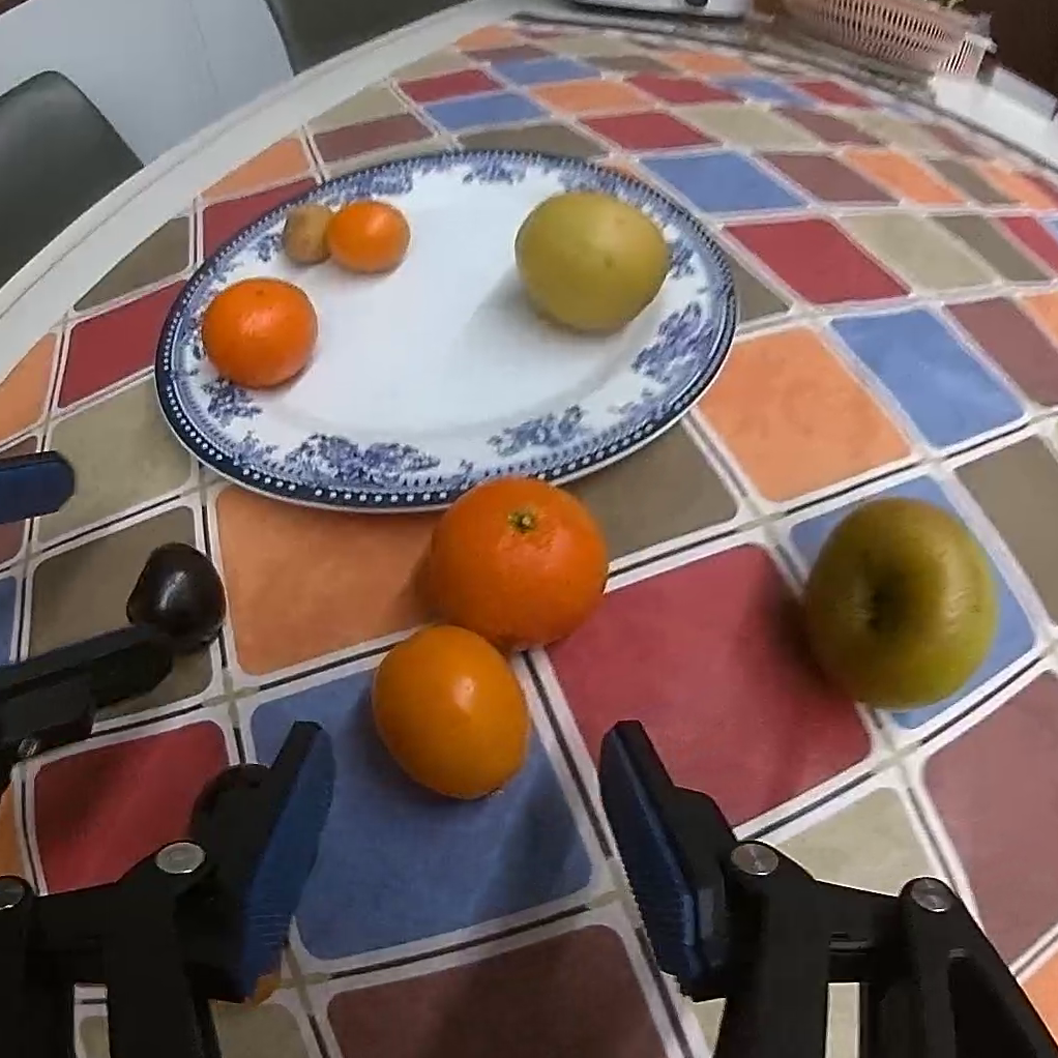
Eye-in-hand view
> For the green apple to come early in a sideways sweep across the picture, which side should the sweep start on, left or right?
Right
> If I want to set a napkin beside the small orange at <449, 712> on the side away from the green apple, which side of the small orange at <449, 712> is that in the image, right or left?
Left
